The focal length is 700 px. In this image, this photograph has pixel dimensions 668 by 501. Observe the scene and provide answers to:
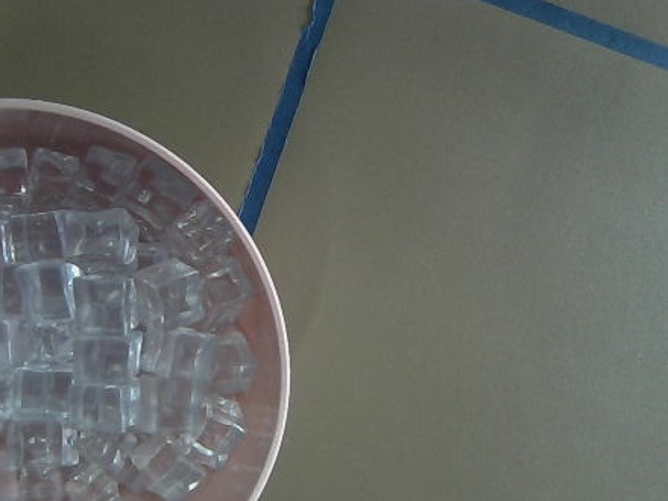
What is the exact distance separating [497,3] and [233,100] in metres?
0.136

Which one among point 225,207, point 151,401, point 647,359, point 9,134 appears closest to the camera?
point 225,207

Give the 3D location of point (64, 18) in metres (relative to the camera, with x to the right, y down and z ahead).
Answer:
(-0.130, -0.112, 0.336)

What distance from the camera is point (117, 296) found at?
0.294 meters

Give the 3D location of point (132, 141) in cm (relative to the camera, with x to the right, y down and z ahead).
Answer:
(-7.4, -4.0, 25.8)

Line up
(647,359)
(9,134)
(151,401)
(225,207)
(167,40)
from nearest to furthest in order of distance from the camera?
(225,207)
(9,134)
(151,401)
(167,40)
(647,359)

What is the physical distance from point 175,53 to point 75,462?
0.197 meters

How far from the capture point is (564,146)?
350 mm

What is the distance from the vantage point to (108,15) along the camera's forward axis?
33.7cm

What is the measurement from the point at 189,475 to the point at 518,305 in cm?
18.1

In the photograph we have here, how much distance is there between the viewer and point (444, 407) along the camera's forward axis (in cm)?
36.5

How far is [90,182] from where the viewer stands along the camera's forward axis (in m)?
0.294

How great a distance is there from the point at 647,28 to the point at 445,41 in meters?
0.098

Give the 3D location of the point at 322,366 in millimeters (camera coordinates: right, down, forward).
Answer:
(-6, 60, 361)

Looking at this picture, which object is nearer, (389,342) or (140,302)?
(140,302)

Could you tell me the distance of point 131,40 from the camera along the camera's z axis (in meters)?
0.338

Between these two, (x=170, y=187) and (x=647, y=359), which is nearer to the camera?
(x=170, y=187)

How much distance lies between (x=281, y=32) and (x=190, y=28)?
0.145 feet

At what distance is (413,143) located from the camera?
348mm

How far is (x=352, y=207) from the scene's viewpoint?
1.152 ft

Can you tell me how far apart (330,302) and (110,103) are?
0.482 feet

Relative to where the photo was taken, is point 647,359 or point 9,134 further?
point 647,359

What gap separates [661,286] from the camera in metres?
0.360
